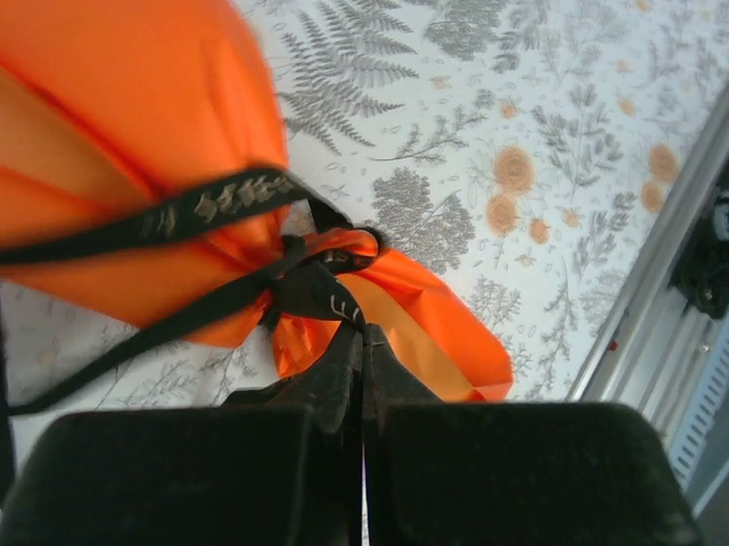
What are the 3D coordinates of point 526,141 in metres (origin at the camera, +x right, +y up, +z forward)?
(0.143, 0.113, 0.380)

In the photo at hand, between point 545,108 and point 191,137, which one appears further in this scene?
point 545,108

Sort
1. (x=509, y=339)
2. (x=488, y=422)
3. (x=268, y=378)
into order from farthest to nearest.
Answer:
(x=509, y=339), (x=268, y=378), (x=488, y=422)

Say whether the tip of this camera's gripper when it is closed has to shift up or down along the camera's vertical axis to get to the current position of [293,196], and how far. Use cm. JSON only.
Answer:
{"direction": "up", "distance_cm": 6.0}

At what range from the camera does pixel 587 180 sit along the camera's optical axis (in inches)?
15.71

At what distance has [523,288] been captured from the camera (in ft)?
1.194

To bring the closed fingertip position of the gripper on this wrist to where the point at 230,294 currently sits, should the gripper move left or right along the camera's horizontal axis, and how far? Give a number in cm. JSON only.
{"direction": "left", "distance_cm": 6.6}

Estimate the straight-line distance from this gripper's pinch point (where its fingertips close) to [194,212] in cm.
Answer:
10.7

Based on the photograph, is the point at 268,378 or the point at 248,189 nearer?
the point at 248,189

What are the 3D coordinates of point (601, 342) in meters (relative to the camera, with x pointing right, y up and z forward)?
(0.211, -0.060, 0.386)

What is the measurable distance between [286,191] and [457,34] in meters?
0.239

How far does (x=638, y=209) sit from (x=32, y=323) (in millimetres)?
486

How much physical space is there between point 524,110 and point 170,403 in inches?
14.05

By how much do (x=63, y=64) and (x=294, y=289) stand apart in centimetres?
13.7

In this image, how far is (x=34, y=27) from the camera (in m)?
0.179

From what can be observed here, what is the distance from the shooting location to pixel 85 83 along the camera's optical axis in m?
0.187

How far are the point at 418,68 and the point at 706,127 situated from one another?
1.099 feet

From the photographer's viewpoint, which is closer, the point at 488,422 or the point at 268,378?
the point at 488,422

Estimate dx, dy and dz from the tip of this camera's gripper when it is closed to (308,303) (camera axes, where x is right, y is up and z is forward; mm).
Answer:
(-25, 5, 58)

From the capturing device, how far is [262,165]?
8.91 inches

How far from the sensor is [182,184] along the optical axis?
0.206 m

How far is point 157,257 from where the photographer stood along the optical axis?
0.703ft

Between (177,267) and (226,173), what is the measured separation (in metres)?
0.052

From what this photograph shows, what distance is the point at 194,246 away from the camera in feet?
0.725

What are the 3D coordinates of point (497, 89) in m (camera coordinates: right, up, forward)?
(0.116, 0.156, 0.375)

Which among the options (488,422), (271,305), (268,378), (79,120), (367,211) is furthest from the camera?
(367,211)

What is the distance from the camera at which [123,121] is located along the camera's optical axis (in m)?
0.194
